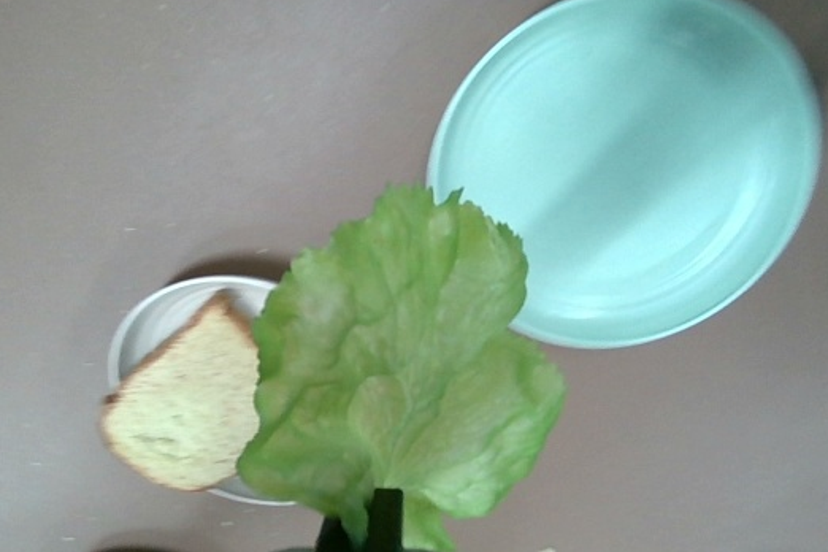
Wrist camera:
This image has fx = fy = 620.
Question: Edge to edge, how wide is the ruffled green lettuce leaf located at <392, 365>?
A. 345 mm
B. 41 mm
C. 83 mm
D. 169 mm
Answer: C

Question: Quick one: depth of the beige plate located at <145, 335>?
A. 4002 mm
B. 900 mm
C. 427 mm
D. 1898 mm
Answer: C

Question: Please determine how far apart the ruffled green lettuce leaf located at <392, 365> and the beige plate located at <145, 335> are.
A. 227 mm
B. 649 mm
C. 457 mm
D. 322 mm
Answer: D

